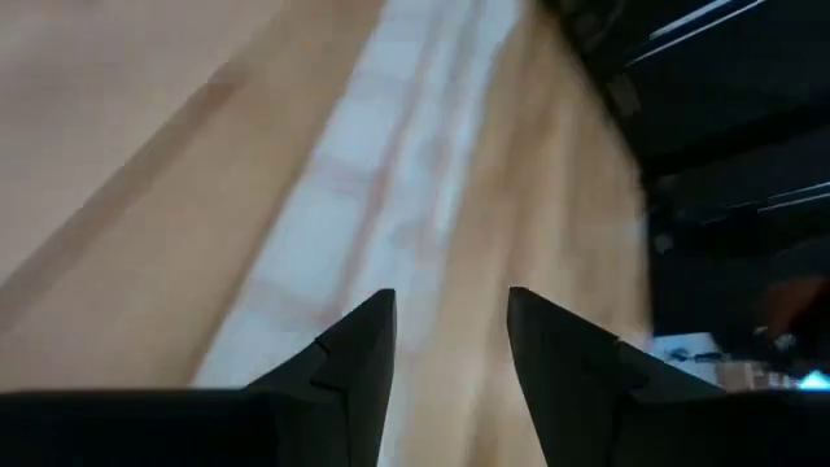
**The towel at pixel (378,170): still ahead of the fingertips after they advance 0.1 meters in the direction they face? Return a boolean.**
true

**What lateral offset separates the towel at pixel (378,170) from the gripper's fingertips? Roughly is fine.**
left 4 centimeters

